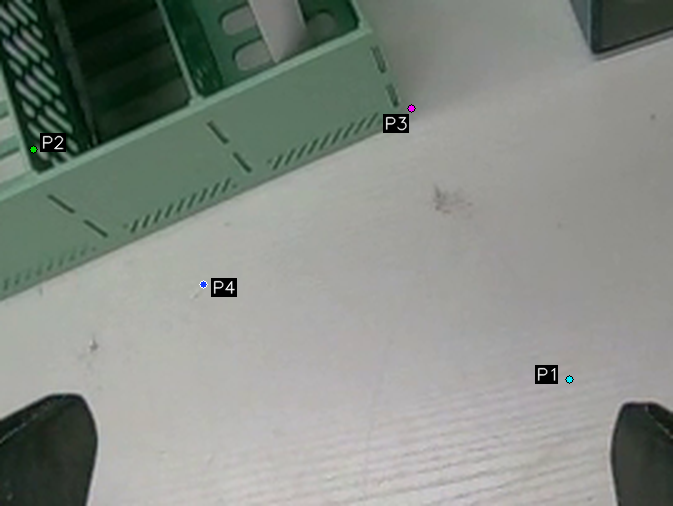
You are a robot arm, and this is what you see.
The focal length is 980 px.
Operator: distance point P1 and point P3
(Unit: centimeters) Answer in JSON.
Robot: {"value_cm": 16.0}
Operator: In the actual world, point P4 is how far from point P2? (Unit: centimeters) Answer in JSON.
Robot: {"value_cm": 10.6}
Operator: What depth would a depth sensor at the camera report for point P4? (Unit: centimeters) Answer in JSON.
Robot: {"value_cm": 50.0}
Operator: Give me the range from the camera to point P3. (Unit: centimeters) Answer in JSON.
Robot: {"value_cm": 50.4}
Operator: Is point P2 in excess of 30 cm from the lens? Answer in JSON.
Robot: {"value": true}
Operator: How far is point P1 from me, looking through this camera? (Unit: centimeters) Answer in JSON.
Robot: {"value_cm": 44.3}
